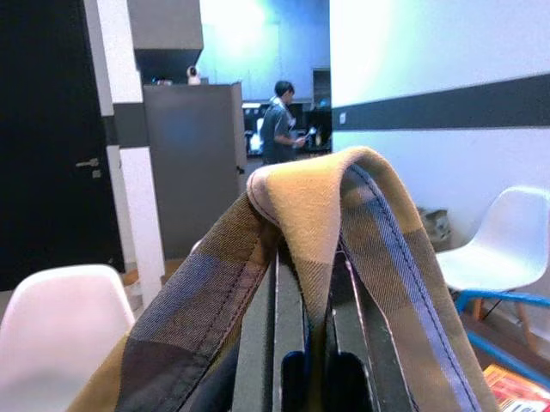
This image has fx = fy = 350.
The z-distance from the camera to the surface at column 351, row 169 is 10.2 centimetres.
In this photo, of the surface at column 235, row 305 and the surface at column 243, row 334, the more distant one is the surface at column 235, row 305.
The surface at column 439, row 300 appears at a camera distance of 10.1 centimetres.
